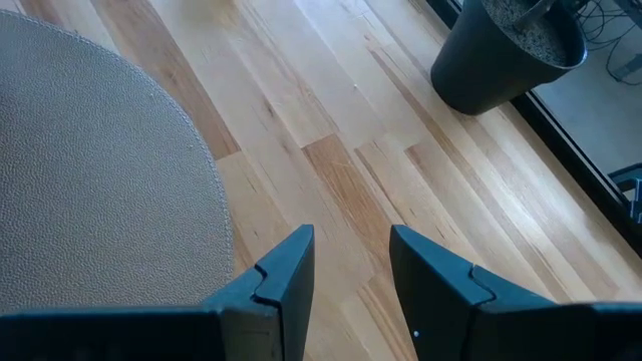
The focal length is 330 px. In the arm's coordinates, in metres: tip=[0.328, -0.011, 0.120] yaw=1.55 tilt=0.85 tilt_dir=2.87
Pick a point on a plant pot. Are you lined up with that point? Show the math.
Plant pot: pixel (485, 71)
Spot straight below the gripper: (288, 290)
Error right in the image ~ 0.163 m
Error up in the image ~ 0.191 m
Image right, in the arm's axes = (cos(yaw), sin(yaw)) = (cos(1.55), sin(1.55)) = (0.021, 1.000)
Image up, in the arm's axes = (-sin(yaw), cos(yaw)) = (-1.000, 0.021)
Move = error right * image right + error up * image up = 0.163 * (0.021, 1.000) + 0.191 * (-1.000, 0.021) = (-0.188, 0.167) m
Target = tip + move = (0.328, -0.011) + (-0.188, 0.167) = (0.140, 0.156) m
Length of the move = sqrt((-0.188)**2 + 0.167**2) = 0.251 m
Lined up (within 0.02 m)? 0.251 >= 0.02, so no
